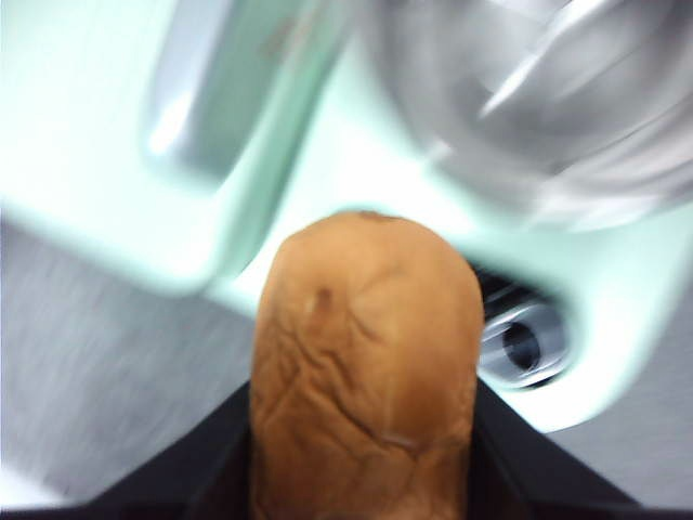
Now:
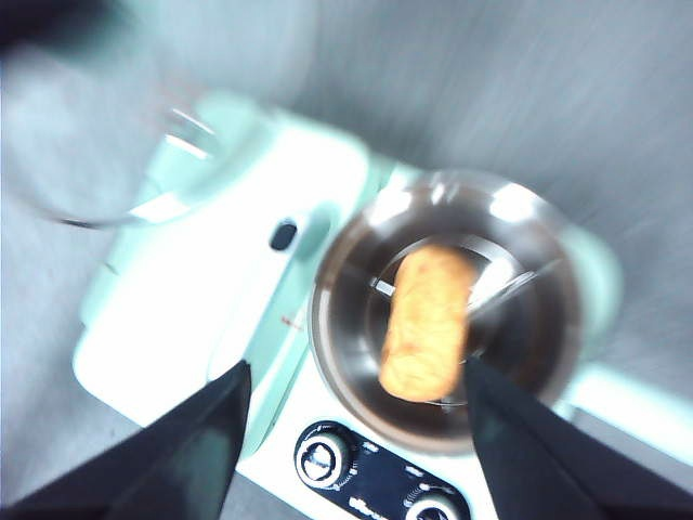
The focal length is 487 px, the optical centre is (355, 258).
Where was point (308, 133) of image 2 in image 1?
out of view
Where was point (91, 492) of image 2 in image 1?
on the gripper
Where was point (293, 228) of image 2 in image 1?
out of view
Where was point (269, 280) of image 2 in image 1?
out of view
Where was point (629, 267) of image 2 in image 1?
out of view
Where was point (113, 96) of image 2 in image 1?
out of view
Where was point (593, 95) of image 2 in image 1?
out of view
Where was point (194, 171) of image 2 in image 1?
out of view
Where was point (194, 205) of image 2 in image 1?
out of view
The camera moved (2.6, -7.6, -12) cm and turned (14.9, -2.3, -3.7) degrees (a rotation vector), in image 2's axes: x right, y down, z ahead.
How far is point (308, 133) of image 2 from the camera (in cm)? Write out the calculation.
Match in image 1: out of view, so can't triangulate
Depth ≈ 35.8 cm
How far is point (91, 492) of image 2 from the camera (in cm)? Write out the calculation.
Match in image 1: it moves with the camera, so can't triangulate
Depth ≈ 7.0 cm
